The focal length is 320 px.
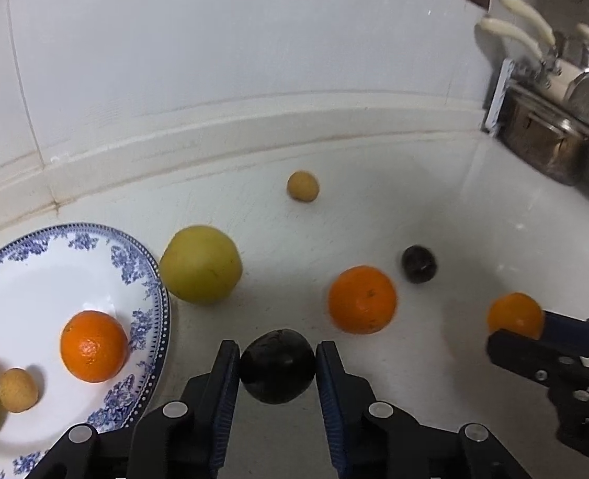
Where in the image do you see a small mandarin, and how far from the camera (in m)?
(515, 314), 0.134 m

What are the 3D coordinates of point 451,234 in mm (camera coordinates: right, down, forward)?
(146, -7, 273)

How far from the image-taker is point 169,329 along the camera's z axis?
0.539 feet

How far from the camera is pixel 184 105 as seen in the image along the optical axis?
0.977 feet

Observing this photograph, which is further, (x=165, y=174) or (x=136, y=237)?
(x=165, y=174)

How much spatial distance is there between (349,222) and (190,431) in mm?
225

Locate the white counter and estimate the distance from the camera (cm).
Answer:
(464, 410), 15.0 cm

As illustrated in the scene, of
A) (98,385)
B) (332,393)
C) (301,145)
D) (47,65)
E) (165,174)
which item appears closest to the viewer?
(332,393)

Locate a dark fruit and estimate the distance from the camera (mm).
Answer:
(277, 366), 105 mm

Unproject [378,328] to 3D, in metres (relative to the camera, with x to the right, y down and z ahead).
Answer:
(0.049, 0.050, 0.175)

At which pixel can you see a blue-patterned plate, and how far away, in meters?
(35, 274), 0.193 meters

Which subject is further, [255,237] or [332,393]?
[255,237]

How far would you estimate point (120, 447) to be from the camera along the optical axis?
2.33 inches

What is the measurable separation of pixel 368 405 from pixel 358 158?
1.069ft

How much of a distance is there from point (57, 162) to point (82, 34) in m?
0.130

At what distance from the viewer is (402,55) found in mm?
378

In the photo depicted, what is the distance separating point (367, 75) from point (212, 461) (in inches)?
17.00

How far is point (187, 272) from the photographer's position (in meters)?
0.169

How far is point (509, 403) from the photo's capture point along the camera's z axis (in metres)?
0.152

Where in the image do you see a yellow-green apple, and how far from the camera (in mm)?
(201,264), 171 mm

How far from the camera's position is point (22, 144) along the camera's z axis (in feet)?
0.728

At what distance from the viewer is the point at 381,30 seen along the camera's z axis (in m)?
0.339

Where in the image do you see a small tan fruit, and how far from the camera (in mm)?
[18,389], 111 mm
